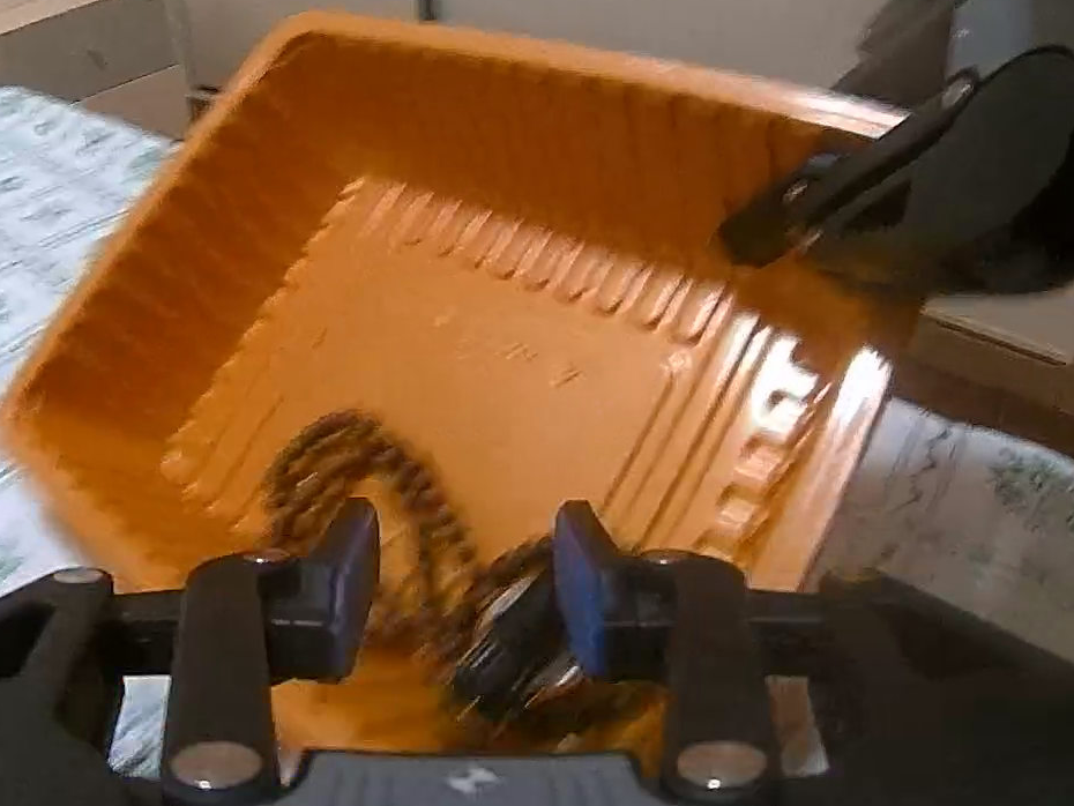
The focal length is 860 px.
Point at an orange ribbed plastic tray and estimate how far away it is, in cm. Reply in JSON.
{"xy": [457, 236], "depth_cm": 32.9}
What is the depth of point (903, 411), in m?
0.303
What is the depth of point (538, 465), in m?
0.264
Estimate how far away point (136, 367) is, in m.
0.313
